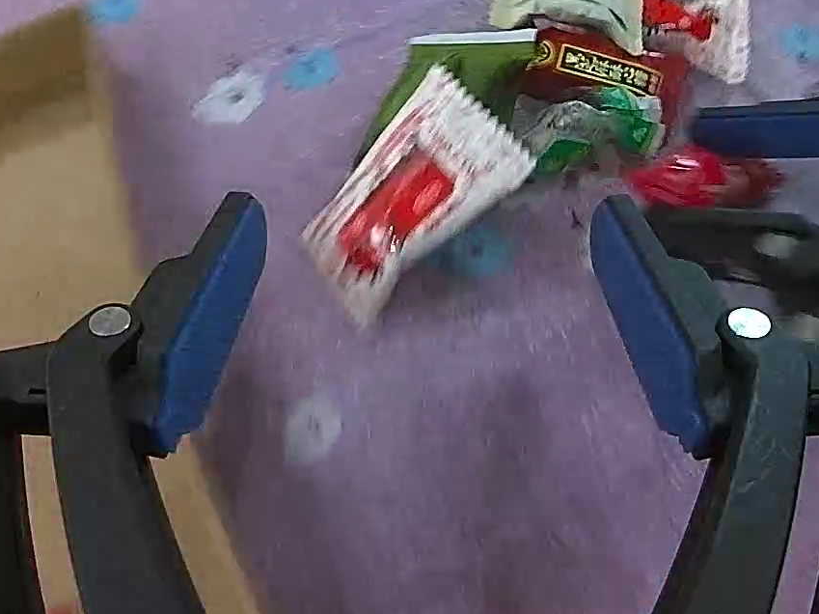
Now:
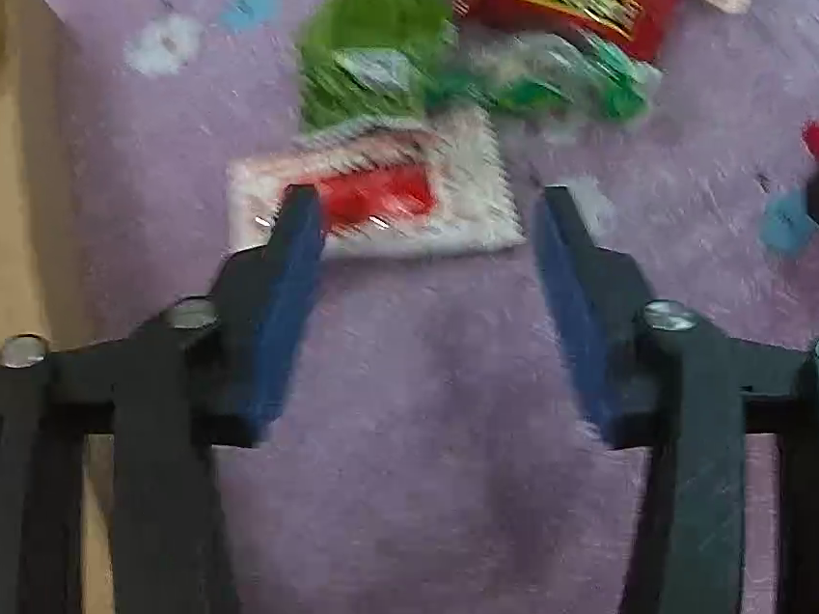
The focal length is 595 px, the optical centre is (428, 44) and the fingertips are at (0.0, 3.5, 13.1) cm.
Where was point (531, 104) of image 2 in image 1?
[567, 164]
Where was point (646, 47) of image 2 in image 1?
[664, 114]
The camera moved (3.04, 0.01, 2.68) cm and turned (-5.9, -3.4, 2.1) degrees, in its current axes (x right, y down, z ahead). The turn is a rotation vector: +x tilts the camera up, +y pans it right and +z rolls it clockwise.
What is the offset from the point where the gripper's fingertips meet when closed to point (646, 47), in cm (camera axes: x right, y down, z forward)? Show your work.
In image 1: (664, 114)
Lens distortion: too large to triangulate
Depth by eye: about 16.1 cm
Right of the camera: about 6.2 cm
Down from the camera: about 0.1 cm
Offset = (right, down, depth) - fingertips = (6.2, 0.1, 16.1) - (0.0, 3.5, 13.1) = (6.2, -3.4, 3.0) cm
Is that point where the fingertips would close? no
